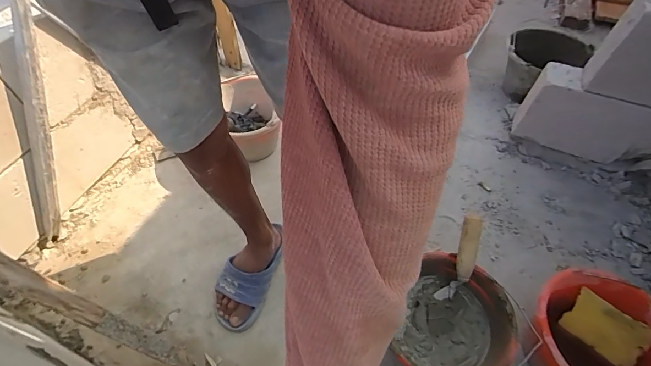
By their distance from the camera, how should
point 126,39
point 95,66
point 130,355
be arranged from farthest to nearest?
1. point 95,66
2. point 130,355
3. point 126,39

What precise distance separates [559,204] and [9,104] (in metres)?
1.269

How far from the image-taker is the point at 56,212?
81.5 centimetres

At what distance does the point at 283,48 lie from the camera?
41.5cm

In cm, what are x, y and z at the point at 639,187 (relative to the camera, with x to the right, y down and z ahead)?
(79.9, 1.3, 94.0)

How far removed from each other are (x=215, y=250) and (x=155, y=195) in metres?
0.251

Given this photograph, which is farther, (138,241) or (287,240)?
(138,241)

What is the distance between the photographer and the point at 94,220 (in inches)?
35.53

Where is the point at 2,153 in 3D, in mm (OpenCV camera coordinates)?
(-649, -59, 688)

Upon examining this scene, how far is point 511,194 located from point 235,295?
76.8cm

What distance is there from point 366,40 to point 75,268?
96.8 cm

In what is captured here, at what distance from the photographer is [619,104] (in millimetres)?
840

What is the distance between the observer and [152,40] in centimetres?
39.2

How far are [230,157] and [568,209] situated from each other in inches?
34.08

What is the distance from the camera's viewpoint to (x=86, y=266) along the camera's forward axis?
32.75 inches

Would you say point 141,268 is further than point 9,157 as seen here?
Yes

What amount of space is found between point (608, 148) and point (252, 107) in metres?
0.961

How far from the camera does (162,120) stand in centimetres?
44.8

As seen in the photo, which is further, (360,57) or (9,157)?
(9,157)

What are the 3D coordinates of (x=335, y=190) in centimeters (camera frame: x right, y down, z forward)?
(0.4, 0.3, 15.7)

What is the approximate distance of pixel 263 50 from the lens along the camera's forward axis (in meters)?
0.447

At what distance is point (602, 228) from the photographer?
2.969 feet

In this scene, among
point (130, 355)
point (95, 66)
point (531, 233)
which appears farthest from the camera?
point (531, 233)
